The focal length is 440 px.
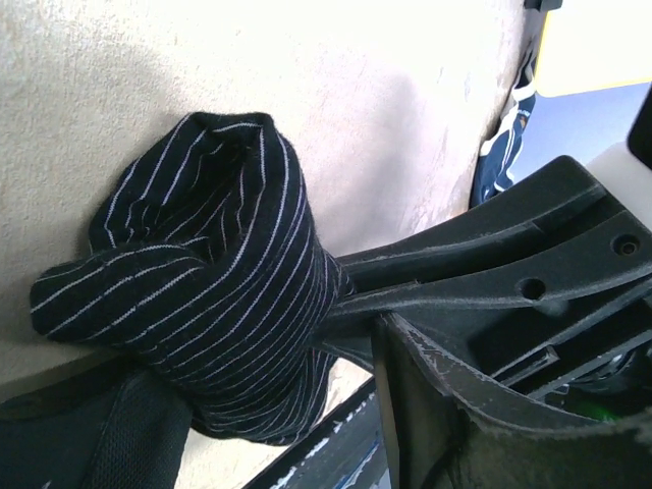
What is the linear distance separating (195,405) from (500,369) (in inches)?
4.27

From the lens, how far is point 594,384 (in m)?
0.213

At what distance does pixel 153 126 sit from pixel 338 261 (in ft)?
0.247

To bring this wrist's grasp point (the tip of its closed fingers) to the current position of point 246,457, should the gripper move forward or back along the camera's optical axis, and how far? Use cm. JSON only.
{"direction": "forward", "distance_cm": 5.6}

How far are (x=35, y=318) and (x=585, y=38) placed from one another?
2.067ft

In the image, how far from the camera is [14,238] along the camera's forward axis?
3.55 inches

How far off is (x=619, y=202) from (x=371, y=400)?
0.835ft

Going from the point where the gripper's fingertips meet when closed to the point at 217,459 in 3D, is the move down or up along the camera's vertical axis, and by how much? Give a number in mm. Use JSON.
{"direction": "down", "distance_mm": 65}

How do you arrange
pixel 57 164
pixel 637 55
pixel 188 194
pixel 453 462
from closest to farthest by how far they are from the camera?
pixel 453 462 < pixel 57 164 < pixel 188 194 < pixel 637 55

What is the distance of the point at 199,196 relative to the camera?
120 millimetres

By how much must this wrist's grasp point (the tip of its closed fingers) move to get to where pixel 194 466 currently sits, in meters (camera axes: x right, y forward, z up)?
(-0.042, 0.021, -0.060)

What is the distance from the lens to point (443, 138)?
35.0 cm

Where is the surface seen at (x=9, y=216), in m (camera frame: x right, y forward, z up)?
(-0.065, 0.088, 0.006)

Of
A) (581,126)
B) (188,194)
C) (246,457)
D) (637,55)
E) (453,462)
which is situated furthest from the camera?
(581,126)

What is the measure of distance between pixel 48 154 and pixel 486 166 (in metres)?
0.483

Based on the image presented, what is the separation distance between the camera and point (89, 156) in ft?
0.328

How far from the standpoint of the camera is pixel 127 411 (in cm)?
8.3

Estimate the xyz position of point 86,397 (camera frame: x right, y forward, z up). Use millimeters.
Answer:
(-41, 74, -26)

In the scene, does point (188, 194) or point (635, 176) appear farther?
point (635, 176)

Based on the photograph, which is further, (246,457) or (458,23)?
(458,23)

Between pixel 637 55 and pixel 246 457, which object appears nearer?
pixel 246 457

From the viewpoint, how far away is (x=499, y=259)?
0.540ft

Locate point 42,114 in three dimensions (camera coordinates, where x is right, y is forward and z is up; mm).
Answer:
(-59, 89, 27)

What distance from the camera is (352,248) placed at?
0.250 metres

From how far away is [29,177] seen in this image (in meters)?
0.090

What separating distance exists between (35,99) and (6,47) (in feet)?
0.033

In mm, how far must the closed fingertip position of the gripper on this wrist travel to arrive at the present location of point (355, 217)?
105
